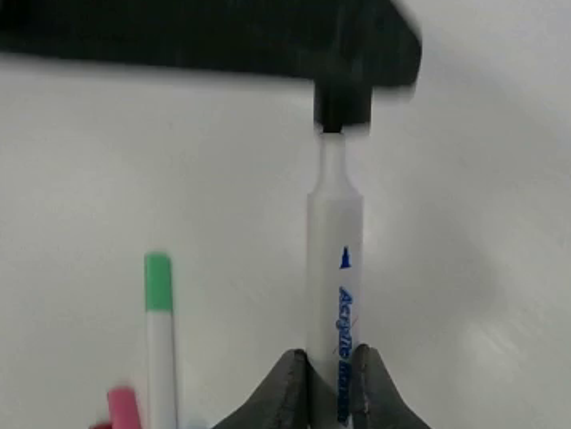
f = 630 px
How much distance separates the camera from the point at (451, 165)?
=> The depth is 292 millimeters.
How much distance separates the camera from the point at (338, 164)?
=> The depth is 135 millimeters.
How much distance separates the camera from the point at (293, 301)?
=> The depth is 300 millimeters.
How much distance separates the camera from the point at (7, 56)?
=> The depth is 112 millimeters.
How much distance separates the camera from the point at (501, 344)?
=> The depth is 260 millimeters.
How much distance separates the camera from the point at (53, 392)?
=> The depth is 333 millimeters.
